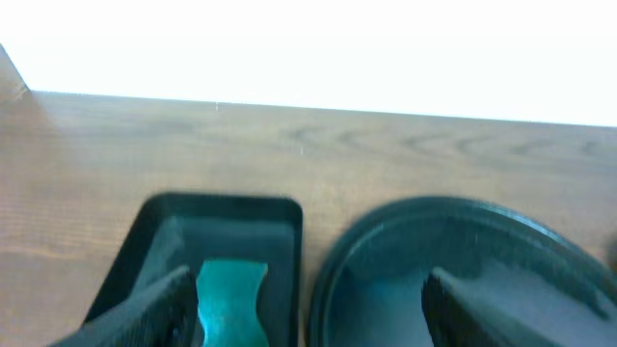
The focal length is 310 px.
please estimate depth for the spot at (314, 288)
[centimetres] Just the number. 33.5
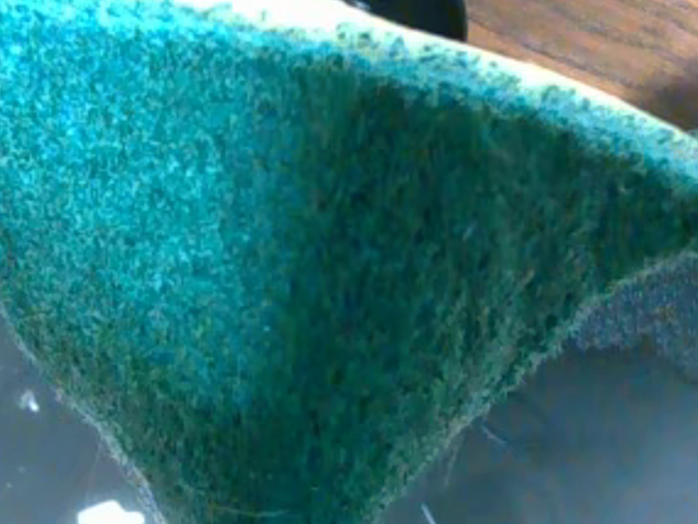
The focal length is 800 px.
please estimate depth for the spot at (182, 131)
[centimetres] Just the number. 6.3
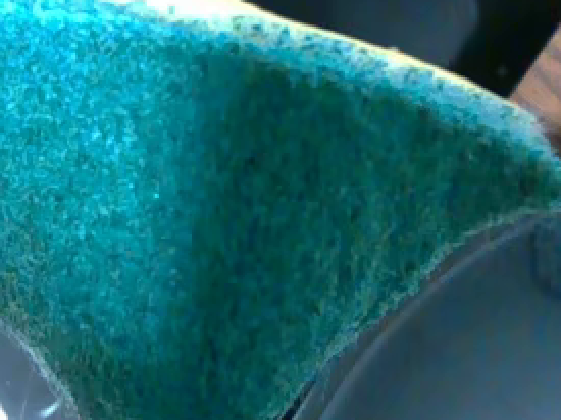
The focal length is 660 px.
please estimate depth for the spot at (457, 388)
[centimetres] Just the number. 25.8
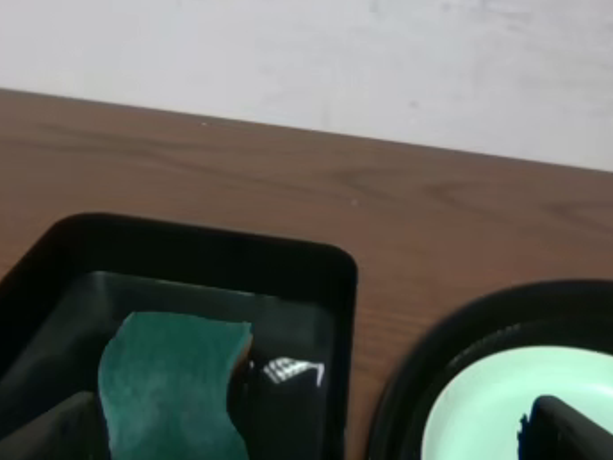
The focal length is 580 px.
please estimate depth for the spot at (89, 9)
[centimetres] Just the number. 57.6
